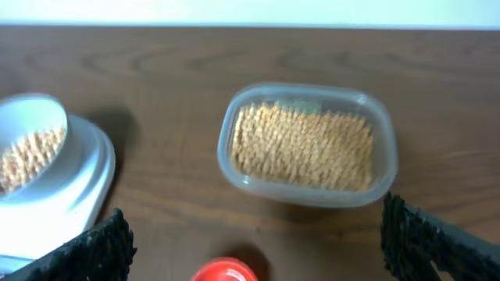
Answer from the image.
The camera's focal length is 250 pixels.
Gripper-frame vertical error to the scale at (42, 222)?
0.112 m down
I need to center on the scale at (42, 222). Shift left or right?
Left
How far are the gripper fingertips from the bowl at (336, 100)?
0.209 m
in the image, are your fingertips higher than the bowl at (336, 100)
No
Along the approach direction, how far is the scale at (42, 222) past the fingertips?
0.124 m
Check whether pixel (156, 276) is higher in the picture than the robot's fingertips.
No
